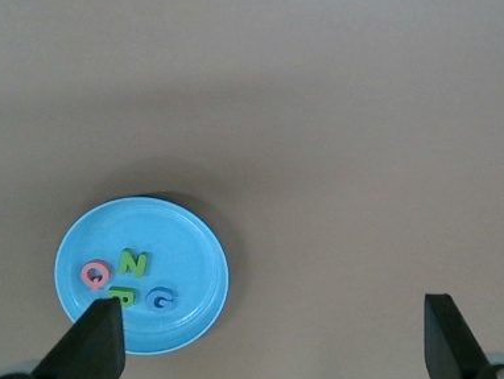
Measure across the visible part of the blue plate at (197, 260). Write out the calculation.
True size: about 19.8 cm
Edges: (69, 229), (218, 317)
Size in the image = sqrt((218 - 69)^2 + (317 - 229)^2) = 173 px
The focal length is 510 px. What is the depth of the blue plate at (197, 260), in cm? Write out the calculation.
Distance = focal length * true size / size in the image = 510 * 19.8 / 173 = 58.4 cm
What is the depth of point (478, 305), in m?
0.64
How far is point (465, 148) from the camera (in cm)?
60.2
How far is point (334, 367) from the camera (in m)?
0.65
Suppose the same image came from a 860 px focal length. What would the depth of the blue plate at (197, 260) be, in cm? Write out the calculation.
Distance = focal length * true size / size in the image = 860 * 19.8 / 173 = 98.4 cm
